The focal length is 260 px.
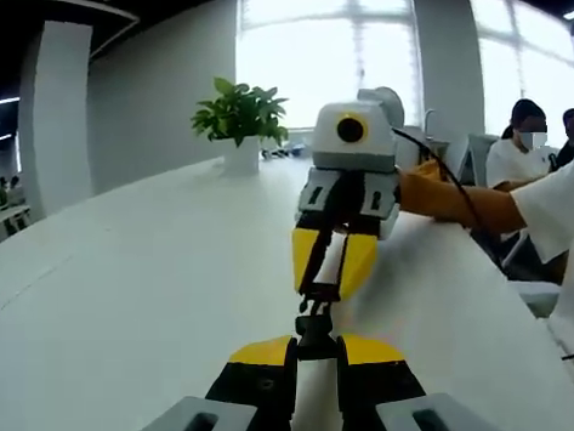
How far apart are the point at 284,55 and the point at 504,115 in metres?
2.261

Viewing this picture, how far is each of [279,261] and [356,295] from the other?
9.5cm

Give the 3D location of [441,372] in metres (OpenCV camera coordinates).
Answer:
(0.086, 0.090, 0.107)

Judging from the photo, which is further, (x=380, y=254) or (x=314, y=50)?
(x=314, y=50)

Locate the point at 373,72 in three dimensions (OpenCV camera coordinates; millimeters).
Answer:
(770, -1329, 2016)

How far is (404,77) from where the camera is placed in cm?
196.4

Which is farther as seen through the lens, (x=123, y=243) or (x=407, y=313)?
(x=123, y=243)

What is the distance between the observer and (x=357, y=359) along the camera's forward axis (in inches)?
3.19

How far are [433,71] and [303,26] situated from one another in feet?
4.237

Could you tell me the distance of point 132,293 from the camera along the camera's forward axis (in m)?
0.217

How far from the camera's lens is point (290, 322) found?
0.177 metres

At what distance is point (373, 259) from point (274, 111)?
0.863 metres

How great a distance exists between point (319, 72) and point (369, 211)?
2.347 meters

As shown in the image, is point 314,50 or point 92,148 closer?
point 314,50

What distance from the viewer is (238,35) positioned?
6.883ft

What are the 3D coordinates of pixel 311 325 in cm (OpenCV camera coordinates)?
(1.2, 5.8, 12.7)

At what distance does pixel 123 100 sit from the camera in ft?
8.585

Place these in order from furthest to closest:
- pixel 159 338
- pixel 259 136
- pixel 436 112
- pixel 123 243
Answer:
pixel 436 112, pixel 259 136, pixel 123 243, pixel 159 338

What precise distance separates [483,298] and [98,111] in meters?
4.224

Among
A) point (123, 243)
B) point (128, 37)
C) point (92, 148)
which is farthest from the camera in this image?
point (92, 148)

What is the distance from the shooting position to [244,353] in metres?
0.087

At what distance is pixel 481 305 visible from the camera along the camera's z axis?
15.2 cm

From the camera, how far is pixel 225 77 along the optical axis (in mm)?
2250
